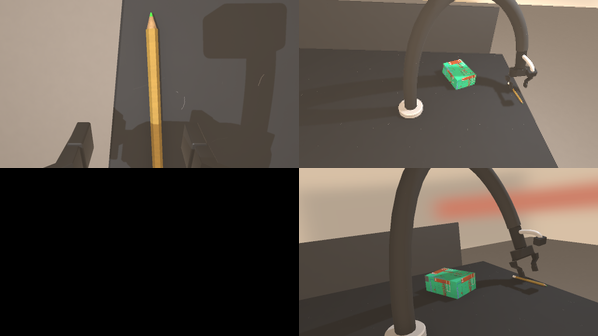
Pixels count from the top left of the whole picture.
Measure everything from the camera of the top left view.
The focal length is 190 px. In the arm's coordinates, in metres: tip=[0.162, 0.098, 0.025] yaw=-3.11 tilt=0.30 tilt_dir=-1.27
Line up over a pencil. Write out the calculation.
Pencil: at (155, 96)
Spot straight below the gripper: (140, 121)
Error right in the picture ≈ 0.011 m
Error up in the picture ≈ 0.021 m
Picture right, in the arm's axes = (cos(yaw), sin(yaw)) = (cos(-3.11), sin(-3.11)) = (-1.000, -0.032)
Picture up, in the arm's axes = (-sin(yaw), cos(yaw)) = (0.032, -1.000)
Move = error right × picture right + error up × picture up = 0.011 × (-1.000, -0.032) + 0.021 × (0.032, -1.000) = (-0.010, -0.021) m
Goal = tip + move = (0.162, 0.098) + (-0.010, -0.021) = (0.152, 0.077) m
Length of the move = √((-0.010)² + (-0.021)²) = 0.023 m
Lined up before moving (within 0.02 m)? 0.023 ≥ 0.02, so no
